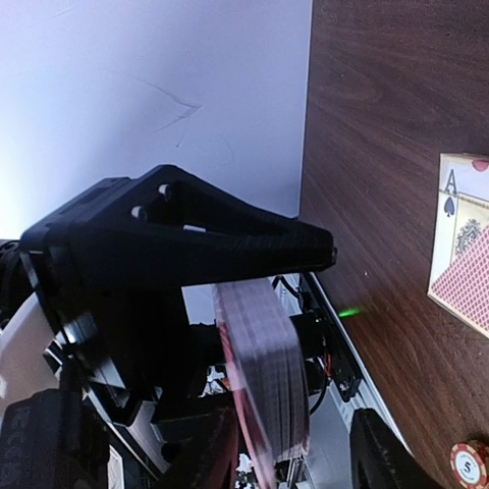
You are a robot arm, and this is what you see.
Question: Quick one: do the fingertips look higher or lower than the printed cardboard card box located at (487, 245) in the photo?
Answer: lower

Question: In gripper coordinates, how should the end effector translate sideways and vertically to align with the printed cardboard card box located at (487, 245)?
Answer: right: 100 mm, up: 22 mm

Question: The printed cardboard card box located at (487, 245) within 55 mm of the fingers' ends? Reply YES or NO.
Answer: NO

